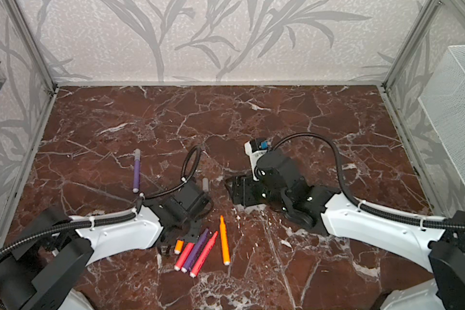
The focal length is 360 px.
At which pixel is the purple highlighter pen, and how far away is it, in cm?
(136, 179), 99.1 cm
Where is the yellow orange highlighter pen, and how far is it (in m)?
(224, 238), 0.884 m
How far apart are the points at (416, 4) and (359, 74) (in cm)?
29.2
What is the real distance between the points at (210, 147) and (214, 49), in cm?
32.8
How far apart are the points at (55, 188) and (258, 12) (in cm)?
77.6
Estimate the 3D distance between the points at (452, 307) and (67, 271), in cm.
49.8
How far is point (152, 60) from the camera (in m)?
1.22
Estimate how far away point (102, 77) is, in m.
1.26
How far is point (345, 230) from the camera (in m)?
0.59
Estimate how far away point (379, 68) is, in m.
1.24
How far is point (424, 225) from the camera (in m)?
0.49
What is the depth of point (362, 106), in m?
1.19
